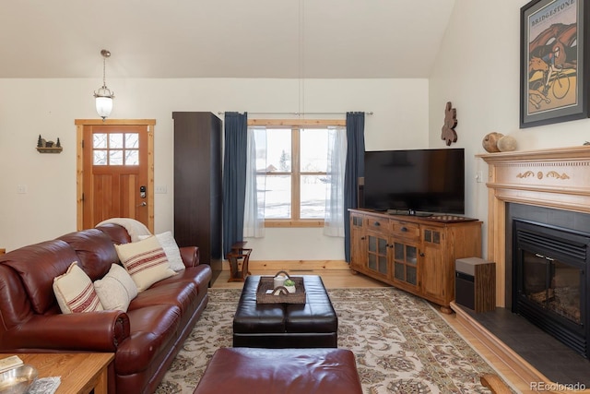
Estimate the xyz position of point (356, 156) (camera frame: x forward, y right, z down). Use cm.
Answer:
(514, 89, -59)

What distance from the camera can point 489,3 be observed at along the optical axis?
11.6ft

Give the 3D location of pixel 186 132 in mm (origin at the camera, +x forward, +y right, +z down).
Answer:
(4457, -1366, -814)

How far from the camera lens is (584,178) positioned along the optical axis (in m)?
2.33

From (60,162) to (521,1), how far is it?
19.3 feet

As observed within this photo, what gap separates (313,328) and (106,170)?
415 centimetres

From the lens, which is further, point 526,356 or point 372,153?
point 372,153

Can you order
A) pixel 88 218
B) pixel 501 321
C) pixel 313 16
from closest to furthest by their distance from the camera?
pixel 501 321
pixel 313 16
pixel 88 218

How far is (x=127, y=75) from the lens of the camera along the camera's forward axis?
5.07 meters

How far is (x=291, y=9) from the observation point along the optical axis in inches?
167

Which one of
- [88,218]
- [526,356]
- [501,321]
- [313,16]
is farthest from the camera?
[88,218]

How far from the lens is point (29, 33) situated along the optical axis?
14.7ft

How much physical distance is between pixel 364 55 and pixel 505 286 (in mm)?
3325

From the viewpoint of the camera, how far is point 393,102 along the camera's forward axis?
5.26 metres

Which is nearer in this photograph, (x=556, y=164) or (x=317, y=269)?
(x=556, y=164)

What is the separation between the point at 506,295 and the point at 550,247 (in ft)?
2.41

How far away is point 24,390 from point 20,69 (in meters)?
5.18

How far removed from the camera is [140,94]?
5.15 metres

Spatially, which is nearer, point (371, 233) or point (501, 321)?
point (501, 321)

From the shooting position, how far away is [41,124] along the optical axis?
5.12m

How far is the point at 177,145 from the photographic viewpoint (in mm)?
4461

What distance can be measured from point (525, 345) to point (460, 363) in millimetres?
469

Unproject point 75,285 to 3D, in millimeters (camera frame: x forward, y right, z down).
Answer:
(2131, -1326, 534)
